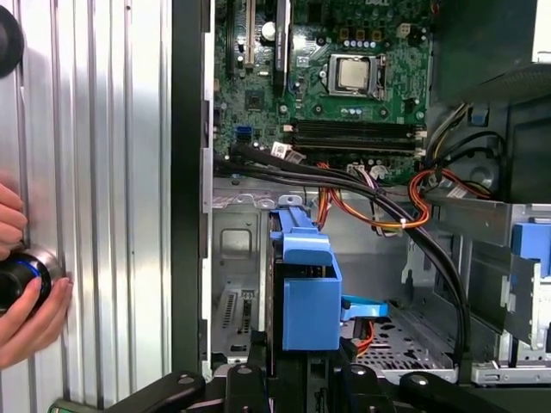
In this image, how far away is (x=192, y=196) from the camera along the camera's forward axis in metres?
0.23

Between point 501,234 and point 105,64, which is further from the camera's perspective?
point 105,64

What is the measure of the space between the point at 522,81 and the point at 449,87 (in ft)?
0.24

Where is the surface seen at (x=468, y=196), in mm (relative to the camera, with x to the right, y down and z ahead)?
(210, -15, 368)

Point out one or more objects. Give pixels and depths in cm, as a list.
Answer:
- disk (306, 292): 11.8 cm
- metal bay floor (405, 345): 31.6 cm

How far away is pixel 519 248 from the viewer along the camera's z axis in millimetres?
248

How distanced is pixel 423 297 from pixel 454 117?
0.21 metres

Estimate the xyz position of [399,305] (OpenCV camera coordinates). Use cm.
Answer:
(15.3, 11.6, 41.8)

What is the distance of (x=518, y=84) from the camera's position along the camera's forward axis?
11.92 inches

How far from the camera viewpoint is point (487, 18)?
29.8 cm

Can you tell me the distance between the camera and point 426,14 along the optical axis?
379 millimetres

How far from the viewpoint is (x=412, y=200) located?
1.172ft

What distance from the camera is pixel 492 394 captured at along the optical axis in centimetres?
26.0

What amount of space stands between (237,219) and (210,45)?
0.21 meters

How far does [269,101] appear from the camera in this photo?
1.238 ft

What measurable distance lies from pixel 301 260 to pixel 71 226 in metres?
0.37

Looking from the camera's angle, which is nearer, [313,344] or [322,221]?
[313,344]

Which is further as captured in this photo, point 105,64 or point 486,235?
point 105,64
